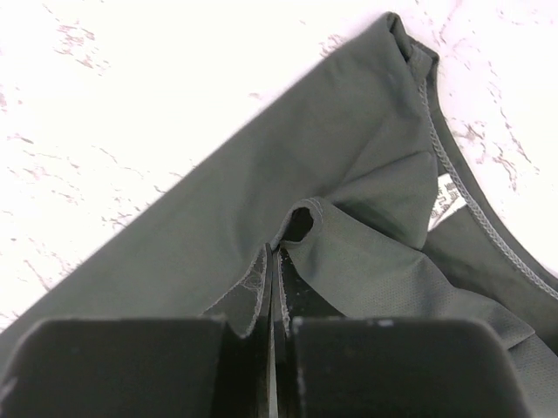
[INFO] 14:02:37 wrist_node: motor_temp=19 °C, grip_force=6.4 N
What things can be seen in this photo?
Dark grey-green fabric, a small white label, black gripper fingers, a pale patterned surface
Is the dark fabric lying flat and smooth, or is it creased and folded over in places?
Creased and folded in places
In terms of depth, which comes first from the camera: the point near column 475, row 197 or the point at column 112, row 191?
the point near column 475, row 197
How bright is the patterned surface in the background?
Very bright, nearly washed out
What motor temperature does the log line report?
The log line reports a motor temperature of 19 °C.
